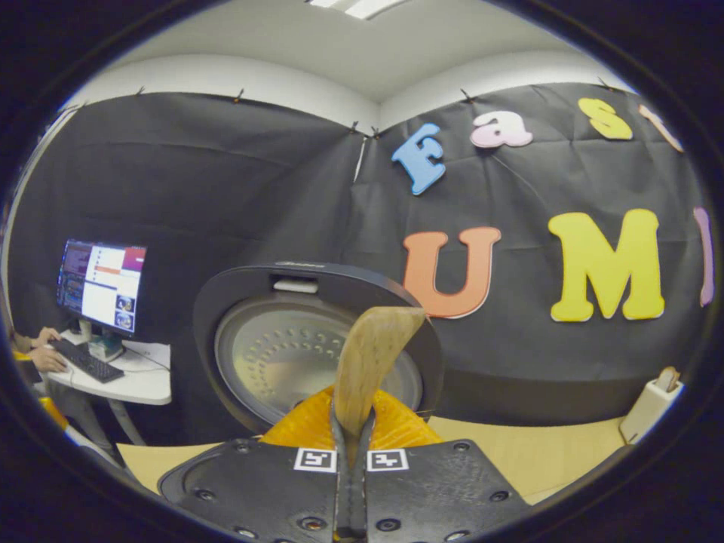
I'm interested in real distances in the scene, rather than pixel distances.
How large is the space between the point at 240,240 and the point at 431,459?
1.059m

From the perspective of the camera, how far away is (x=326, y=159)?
3.579 ft

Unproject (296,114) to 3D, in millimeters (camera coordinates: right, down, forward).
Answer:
(-310, -913, 991)

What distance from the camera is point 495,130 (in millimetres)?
675

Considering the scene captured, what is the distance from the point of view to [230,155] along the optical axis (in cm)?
89.6

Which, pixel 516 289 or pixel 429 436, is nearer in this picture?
pixel 429 436

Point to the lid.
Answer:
(292, 354)

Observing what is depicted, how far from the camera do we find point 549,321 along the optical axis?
492 mm

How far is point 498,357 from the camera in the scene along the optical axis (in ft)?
1.866

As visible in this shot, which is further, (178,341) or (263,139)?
(263,139)

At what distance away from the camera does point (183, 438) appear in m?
0.662

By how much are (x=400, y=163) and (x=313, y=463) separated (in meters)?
1.145

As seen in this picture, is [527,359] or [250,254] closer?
[527,359]

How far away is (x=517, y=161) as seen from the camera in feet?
2.012

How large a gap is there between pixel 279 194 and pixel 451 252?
743 millimetres

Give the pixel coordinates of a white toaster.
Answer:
(649, 407)

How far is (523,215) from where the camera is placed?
0.596 metres

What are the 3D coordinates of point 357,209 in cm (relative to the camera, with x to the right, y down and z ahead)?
(-1.5, -31.7, 108.3)

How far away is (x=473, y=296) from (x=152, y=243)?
1.182 m
